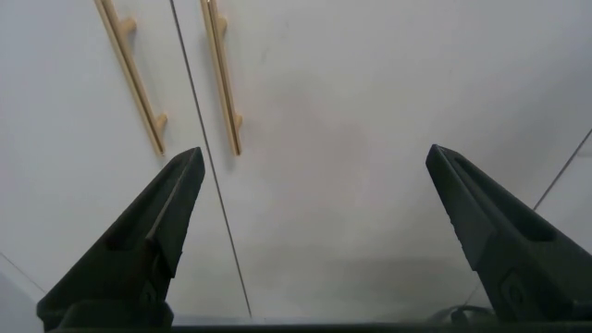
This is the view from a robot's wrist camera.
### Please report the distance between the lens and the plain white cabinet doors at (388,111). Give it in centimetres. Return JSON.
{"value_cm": 28.8}

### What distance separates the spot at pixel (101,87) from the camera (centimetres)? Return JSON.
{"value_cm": 27.4}

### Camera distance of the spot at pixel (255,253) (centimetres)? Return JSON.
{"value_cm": 45.7}

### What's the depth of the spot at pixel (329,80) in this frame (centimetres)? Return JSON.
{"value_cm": 26.8}

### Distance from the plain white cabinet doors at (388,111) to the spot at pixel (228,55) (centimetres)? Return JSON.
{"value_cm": 15.6}

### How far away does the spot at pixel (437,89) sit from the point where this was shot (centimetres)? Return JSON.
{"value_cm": 27.3}

